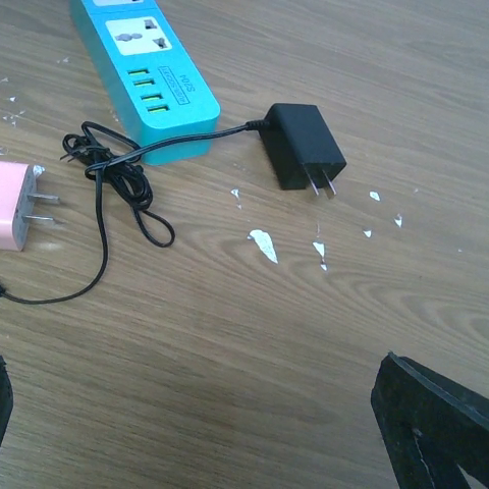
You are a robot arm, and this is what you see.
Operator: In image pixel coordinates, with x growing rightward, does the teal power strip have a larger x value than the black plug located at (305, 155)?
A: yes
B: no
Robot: B
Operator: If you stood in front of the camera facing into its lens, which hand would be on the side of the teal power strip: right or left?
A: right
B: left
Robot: A
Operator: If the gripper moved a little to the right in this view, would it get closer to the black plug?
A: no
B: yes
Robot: B
